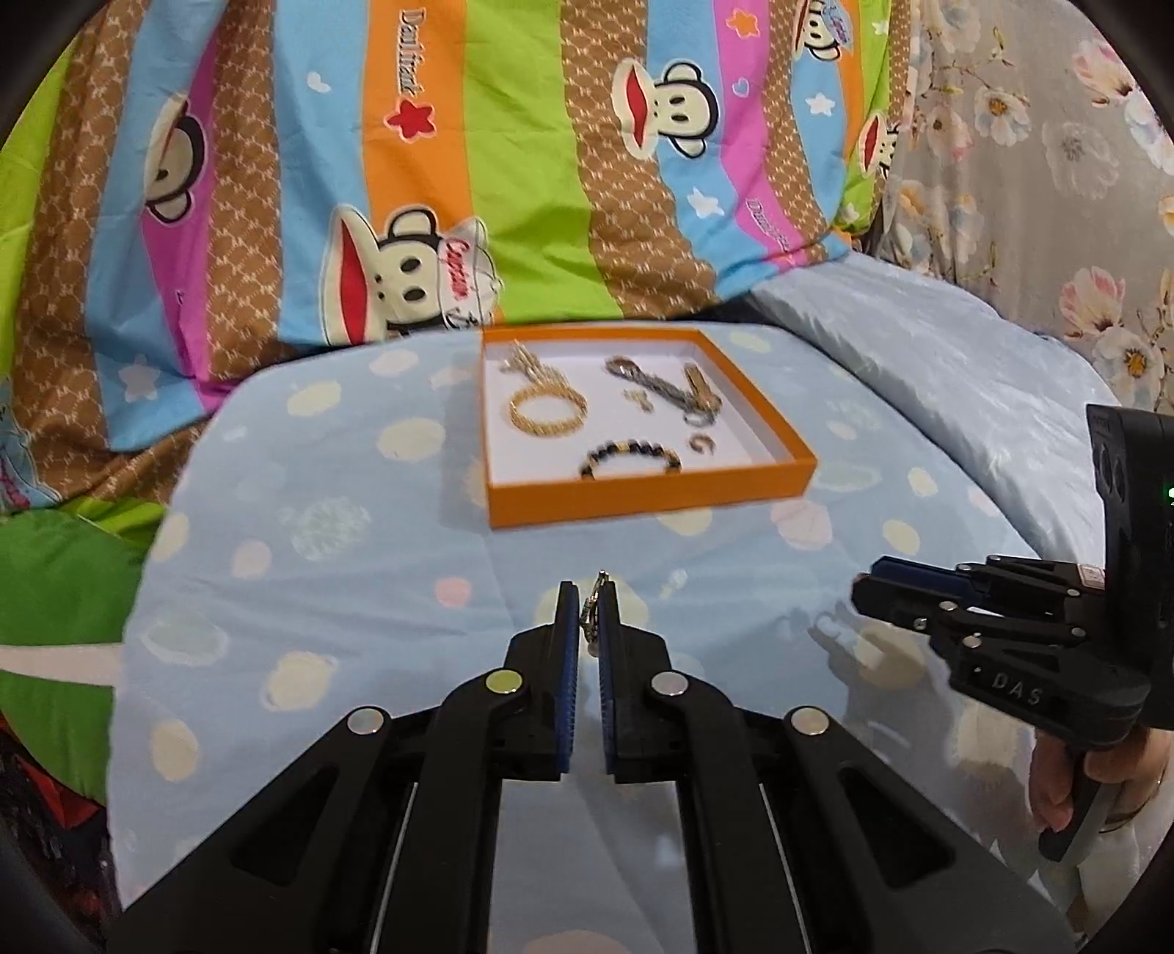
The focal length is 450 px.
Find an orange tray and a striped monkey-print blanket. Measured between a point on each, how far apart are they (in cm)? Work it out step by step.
Orange tray: at (646, 499), depth ≈ 25.2 cm
Striped monkey-print blanket: at (439, 184), depth ≈ 43.4 cm
Offset in the image plane ≈ 41.5 cm
Depth offset = 43.4 - 25.2 = 18.2 cm
Straight-line distance = sqrt(offset in the image plane^2 + depth offset^2) = sqrt(41.5^2 + 18.2^2) = 45.3 cm
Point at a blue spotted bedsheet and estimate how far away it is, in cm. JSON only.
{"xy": [329, 558], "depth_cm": 21.8}
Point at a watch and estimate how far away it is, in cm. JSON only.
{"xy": [660, 381], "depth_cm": 36.8}
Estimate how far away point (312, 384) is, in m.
0.347
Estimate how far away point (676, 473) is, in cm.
24.4
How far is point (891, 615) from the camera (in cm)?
15.1
